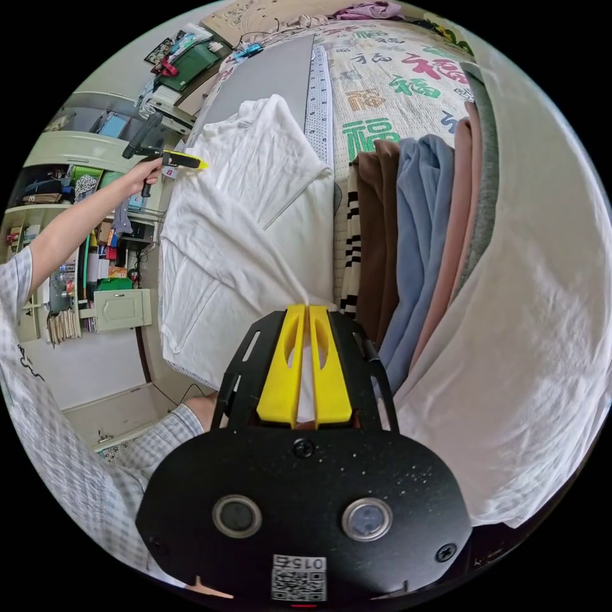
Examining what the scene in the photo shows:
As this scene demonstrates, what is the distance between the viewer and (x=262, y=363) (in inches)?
3.06

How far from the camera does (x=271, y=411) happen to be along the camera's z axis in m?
0.06

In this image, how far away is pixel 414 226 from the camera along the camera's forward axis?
5.97 inches

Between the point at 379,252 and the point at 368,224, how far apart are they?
0.130 feet

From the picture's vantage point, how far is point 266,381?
7.1 cm

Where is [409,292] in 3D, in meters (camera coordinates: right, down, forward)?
(0.107, -0.020, 0.170)

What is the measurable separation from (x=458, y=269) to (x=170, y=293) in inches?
23.20

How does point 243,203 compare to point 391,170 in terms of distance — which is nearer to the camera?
point 391,170

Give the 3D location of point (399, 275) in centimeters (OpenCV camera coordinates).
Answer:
(9.9, -3.9, 17.6)

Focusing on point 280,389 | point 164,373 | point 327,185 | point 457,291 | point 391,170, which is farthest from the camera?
point 164,373

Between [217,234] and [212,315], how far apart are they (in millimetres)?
169

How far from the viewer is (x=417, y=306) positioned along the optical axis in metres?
0.15

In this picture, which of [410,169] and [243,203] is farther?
[243,203]

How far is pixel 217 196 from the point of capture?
1.031 ft

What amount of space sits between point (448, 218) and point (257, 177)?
0.32 meters

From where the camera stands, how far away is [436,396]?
3.55 inches

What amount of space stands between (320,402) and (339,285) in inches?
8.47

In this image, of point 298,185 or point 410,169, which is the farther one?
point 298,185

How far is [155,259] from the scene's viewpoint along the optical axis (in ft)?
4.78

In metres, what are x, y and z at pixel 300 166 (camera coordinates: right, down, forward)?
(-0.011, -0.231, 0.231)

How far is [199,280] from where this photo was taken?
1.174 feet

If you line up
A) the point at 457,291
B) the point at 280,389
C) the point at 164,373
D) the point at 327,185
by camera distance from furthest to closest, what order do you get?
the point at 164,373 > the point at 327,185 > the point at 457,291 > the point at 280,389

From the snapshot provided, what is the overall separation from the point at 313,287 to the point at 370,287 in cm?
8.5
